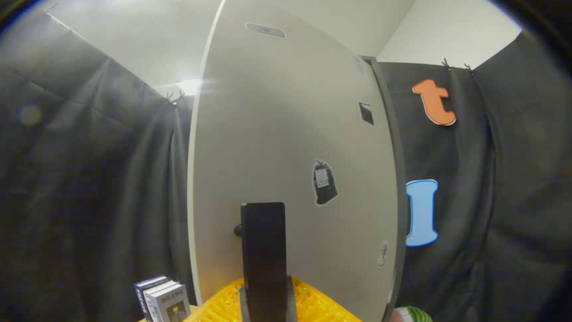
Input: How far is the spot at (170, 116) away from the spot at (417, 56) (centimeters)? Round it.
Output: That's roughly 186 centimeters.
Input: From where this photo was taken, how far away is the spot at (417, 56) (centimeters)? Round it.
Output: Estimated at 132 centimeters.
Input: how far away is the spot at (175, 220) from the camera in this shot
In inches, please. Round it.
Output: It's 36 inches away.
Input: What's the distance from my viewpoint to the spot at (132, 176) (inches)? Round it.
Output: 31 inches, roughly.
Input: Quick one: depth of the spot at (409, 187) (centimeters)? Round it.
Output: Around 76 centimeters.
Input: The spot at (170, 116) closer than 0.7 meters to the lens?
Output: No
